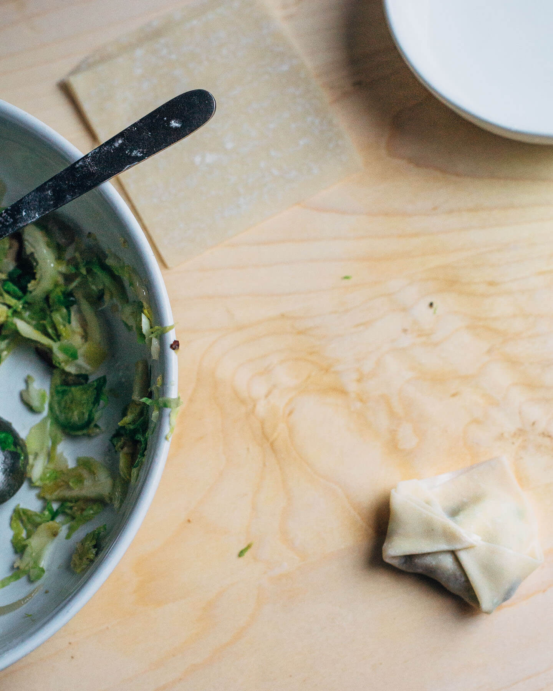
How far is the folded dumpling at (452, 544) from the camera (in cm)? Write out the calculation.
Edge pixels: (382, 548), (541, 549)
Actual size: about 5.9 cm
Size in pixels = sqrt((541 - 382)^2 + (549 - 548)^2) = 159 px
Focal length: about 1130 px
Depth = focal length * actual size / size in pixels = 1130 * 5.9 / 159 = 41.9 cm
